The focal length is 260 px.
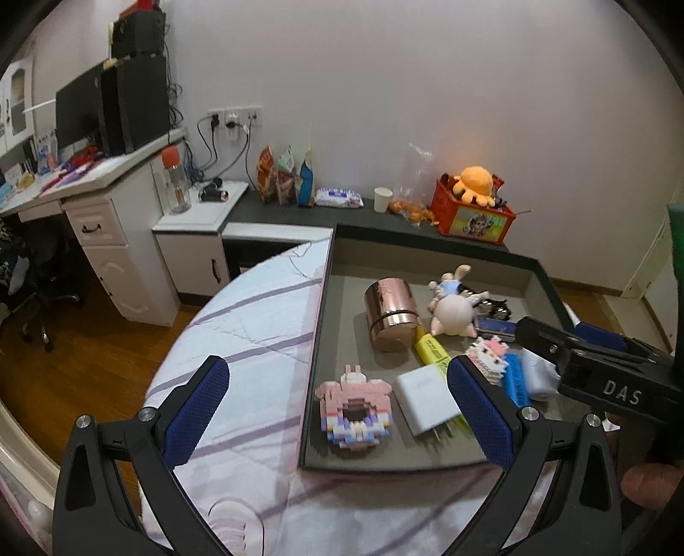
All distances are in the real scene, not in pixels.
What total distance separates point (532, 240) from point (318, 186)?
127.1 centimetres

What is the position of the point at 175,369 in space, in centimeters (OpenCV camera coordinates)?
(-14.6, 8.0, 20.0)

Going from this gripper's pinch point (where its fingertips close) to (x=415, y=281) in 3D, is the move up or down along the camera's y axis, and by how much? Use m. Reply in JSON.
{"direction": "up", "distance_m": 0.034}

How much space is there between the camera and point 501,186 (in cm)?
101.3

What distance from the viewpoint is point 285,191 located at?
1.005 meters

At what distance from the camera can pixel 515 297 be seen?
305 mm

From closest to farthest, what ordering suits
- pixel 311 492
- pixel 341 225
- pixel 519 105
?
1. pixel 311 492
2. pixel 341 225
3. pixel 519 105

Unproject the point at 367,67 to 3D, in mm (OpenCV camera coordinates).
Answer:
(122, -809, 751)

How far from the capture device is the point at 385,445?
0.566 ft

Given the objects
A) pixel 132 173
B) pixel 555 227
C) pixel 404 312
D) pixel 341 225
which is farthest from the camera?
pixel 555 227

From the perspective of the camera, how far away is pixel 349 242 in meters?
0.290

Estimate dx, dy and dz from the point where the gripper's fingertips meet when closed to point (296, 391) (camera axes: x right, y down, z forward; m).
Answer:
(-0.032, 0.056, 0.072)

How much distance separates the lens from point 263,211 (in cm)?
98.9

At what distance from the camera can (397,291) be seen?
0.752 ft

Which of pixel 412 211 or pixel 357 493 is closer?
pixel 357 493

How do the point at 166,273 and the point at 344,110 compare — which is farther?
the point at 166,273

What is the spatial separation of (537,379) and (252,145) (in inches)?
46.66

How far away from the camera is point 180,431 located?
0.063 meters

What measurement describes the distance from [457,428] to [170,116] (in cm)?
135.2

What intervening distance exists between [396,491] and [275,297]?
217 millimetres

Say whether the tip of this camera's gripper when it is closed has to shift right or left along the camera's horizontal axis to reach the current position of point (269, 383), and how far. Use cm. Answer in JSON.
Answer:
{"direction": "left", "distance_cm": 5.5}

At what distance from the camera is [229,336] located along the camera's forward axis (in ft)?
0.758

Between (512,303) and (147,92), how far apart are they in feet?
4.012

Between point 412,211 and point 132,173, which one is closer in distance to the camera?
point 132,173

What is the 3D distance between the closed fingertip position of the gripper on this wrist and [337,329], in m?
0.119

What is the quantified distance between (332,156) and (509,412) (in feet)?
3.660

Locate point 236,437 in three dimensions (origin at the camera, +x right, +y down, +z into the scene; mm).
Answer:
(-76, 119, 165)
